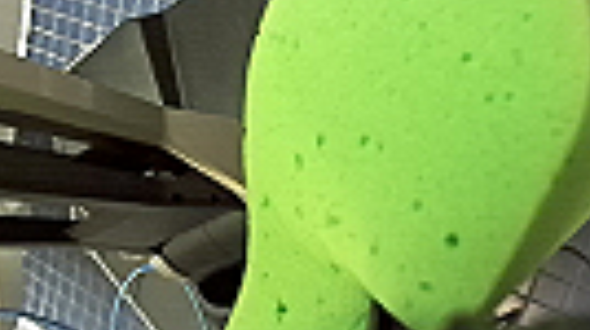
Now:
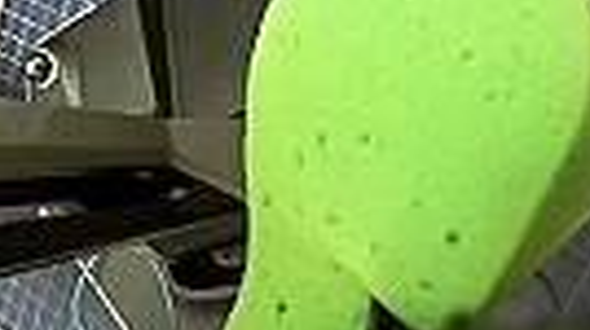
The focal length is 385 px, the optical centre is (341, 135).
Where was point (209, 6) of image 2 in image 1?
[209, 23]
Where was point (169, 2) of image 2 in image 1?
[171, 23]
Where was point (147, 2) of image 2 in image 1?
[151, 28]
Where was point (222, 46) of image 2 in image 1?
[226, 61]
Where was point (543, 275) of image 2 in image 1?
[585, 256]
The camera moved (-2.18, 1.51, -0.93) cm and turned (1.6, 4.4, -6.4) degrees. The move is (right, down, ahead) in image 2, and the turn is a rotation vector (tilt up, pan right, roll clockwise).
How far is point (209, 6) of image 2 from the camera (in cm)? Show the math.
Same point in image 1: (209, 23)
Lens distortion: small
Without the rotation = (209, 23) rotated by (-1.6, -4.4, 6.4) degrees = (190, 16)
Parallax in x = 190 - 209 = -19 px
Pixels from centre = 190 - 341 = -151 px
Depth = (focal length * move right - pixels from centre * move ahead) / parallax = (385 * (-2.18) - (-151) * (-0.93)) / (-19) = (-839.3 - 140.43) / (-19) = -979.73 / (-19) = 51.6 cm
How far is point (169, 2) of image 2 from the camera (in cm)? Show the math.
Same point in image 1: (171, 23)
Lens distortion: small
Without the rotation = (171, 23) rotated by (-1.6, -4.4, 6.4) degrees = (150, 10)
Parallax in x = 150 - 169 = -19 px
Pixels from centre = 150 - 341 = -191 px
Depth = (focal length * move right - pixels from centre * move ahead) / parallax = (385 * (-2.18) - (-191) * (-0.93)) / (-19) = (-839.3 - 177.63) / (-19) = -1016.93 / (-19) = 53.5 cm
